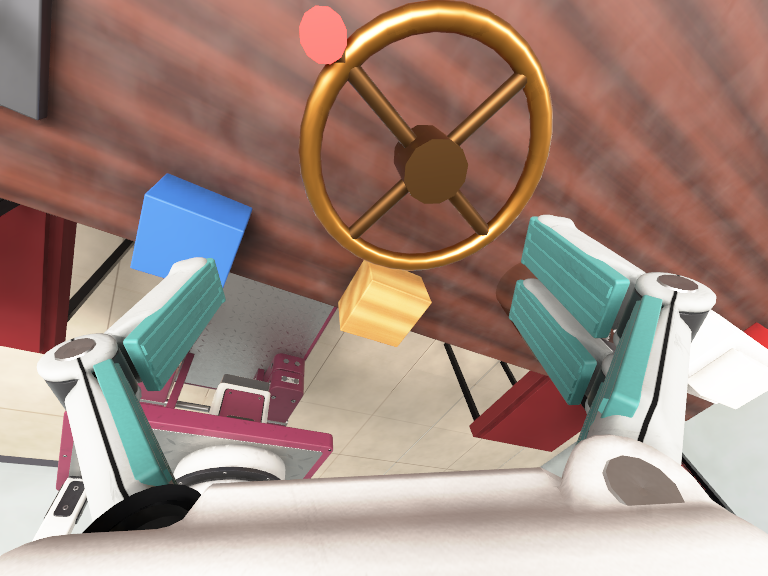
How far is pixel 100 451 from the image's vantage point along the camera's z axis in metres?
0.061

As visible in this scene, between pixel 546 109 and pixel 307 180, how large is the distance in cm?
18.0

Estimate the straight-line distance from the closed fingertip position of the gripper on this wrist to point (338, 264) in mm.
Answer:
338

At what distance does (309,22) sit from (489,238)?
206 mm

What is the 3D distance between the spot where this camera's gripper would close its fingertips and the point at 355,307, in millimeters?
306

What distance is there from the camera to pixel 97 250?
3.931 ft

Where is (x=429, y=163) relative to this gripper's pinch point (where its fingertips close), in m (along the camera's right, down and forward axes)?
(0.037, -0.085, 0.114)

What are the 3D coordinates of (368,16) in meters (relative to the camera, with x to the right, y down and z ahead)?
(-0.014, -0.245, 0.310)

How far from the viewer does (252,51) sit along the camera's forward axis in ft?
1.025

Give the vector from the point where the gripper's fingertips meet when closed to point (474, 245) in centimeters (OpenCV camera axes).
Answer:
(8.6, -3.5, 18.0)

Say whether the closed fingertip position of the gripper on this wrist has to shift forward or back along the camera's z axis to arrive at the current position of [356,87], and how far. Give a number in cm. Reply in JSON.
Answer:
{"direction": "forward", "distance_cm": 9.5}

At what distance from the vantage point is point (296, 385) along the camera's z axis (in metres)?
1.210

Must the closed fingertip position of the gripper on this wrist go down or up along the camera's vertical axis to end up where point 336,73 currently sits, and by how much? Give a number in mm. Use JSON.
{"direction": "up", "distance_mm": 131}

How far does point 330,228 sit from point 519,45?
0.179 metres

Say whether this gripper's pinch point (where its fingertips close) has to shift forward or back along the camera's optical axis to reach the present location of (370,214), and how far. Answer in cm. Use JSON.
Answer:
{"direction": "forward", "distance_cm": 14.9}

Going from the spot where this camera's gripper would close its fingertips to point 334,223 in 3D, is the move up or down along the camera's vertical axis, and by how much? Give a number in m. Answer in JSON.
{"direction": "up", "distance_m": 0.048}

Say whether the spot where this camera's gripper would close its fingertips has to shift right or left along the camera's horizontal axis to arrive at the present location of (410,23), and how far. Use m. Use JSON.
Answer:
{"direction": "right", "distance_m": 0.020}

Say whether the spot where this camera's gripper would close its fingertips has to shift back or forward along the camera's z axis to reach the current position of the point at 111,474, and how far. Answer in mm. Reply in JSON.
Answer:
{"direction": "back", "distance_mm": 74}

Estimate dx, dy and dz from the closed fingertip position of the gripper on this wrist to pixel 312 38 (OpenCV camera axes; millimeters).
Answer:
(-37, -141, 70)

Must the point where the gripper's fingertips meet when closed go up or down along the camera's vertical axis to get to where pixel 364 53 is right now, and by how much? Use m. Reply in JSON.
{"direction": "up", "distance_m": 0.141}
